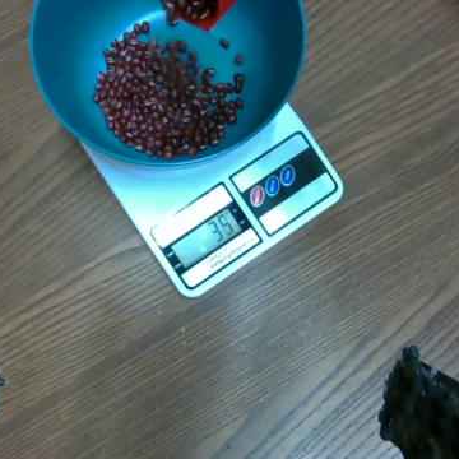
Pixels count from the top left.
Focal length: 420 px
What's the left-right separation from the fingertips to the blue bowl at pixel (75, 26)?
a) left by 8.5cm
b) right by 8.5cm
a
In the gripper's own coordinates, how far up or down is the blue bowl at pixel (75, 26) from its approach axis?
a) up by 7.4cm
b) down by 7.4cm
a
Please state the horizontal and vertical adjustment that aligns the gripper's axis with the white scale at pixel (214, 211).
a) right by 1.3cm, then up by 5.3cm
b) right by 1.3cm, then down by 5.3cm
b
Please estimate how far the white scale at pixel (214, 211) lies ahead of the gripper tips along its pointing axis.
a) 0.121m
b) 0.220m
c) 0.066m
b
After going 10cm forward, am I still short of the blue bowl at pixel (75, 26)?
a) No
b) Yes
b
